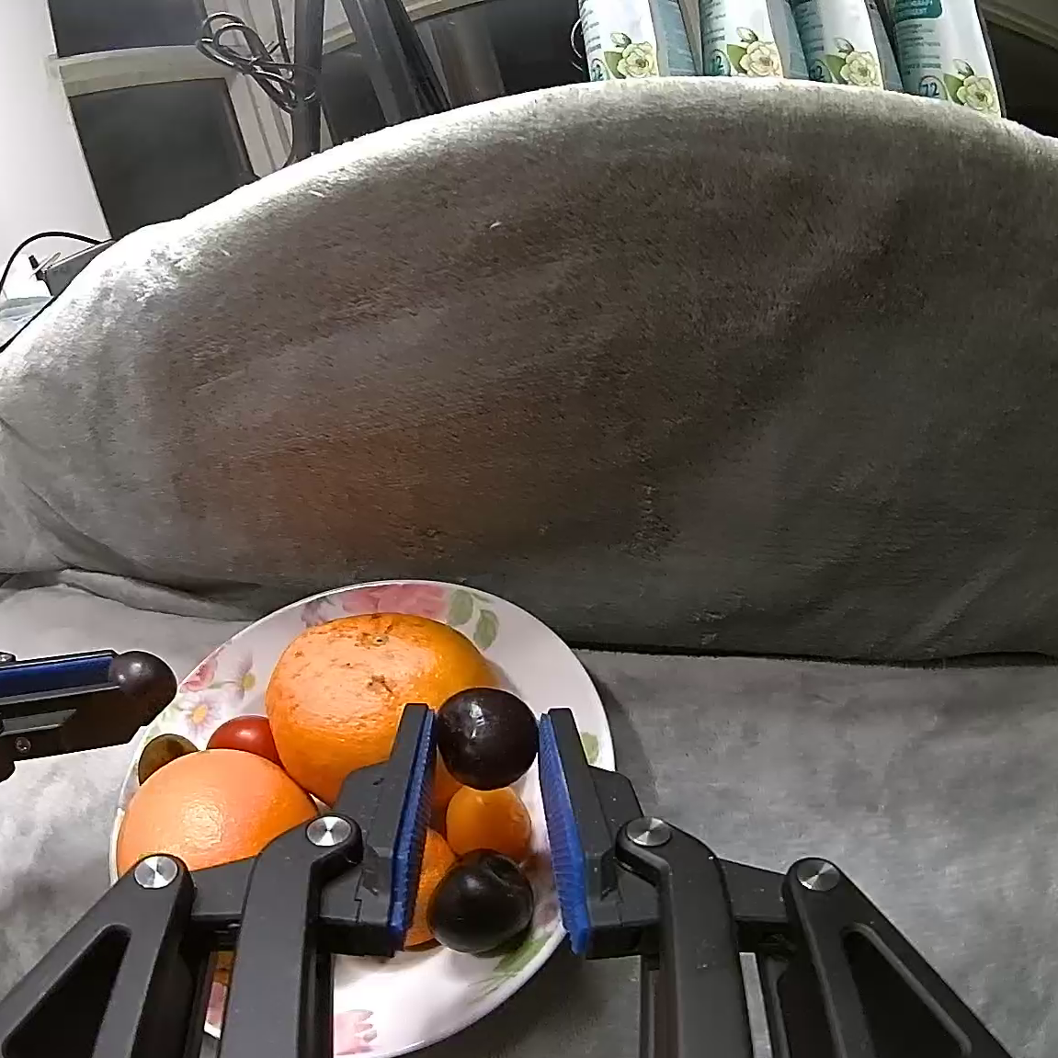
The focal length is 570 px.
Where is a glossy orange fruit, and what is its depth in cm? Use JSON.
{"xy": [341, 687], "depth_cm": 14.7}
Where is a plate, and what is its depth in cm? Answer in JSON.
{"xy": [408, 1002], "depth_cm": 11.3}
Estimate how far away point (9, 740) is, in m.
0.11
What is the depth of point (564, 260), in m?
0.13
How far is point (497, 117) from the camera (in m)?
0.11
